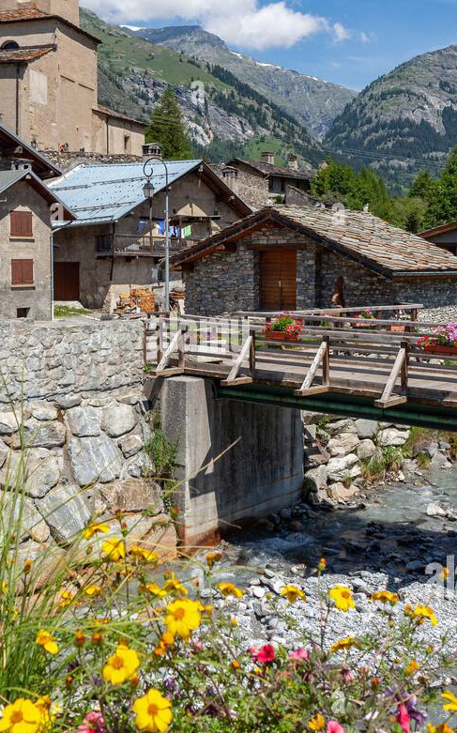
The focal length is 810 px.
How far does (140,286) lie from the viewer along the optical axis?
37.2 meters

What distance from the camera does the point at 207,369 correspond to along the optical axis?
58.7 ft

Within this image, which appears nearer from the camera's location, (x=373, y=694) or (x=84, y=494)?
(x=373, y=694)

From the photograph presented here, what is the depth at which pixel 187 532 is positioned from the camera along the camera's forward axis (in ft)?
56.0

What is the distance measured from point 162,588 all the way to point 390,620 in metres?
1.04

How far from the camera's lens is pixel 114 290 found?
36.2 metres

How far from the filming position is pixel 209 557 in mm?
3759

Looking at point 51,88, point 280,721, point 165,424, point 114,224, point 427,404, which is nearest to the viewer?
point 280,721

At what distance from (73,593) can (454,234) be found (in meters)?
50.5

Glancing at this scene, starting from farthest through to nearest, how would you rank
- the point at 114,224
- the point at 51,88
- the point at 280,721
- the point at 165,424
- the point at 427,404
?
the point at 51,88
the point at 114,224
the point at 165,424
the point at 427,404
the point at 280,721

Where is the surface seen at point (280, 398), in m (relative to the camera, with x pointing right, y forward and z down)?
(1.05, 16.57, 0.65)

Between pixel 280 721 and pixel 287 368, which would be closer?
pixel 280 721

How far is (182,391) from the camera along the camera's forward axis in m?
17.8

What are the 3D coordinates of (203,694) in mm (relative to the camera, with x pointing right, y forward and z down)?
(-104, 3272, 1336)

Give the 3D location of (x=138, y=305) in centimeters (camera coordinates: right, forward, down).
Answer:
(-380, 3403, -256)

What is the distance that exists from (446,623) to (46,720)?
12.1 metres

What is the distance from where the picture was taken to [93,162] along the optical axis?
150 feet

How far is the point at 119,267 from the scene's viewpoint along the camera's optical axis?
36.3 metres

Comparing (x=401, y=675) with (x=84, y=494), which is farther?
(x=84, y=494)

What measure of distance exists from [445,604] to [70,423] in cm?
817

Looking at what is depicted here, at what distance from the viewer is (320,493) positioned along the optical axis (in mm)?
20686

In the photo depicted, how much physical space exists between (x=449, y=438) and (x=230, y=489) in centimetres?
920

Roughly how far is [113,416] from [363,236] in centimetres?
1330
